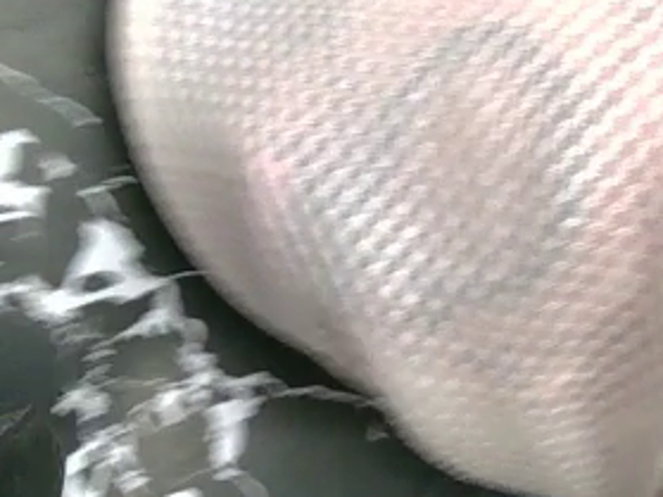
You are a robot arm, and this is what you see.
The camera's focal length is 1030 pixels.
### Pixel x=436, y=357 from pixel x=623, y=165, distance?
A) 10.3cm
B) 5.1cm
B

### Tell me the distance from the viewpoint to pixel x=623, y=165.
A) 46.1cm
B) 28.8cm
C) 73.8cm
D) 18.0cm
D

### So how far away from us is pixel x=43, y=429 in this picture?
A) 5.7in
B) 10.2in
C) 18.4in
A

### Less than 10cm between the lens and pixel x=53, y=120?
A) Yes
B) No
B

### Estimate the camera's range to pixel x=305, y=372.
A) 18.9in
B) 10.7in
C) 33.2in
B

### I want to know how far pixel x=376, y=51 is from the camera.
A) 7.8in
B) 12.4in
A

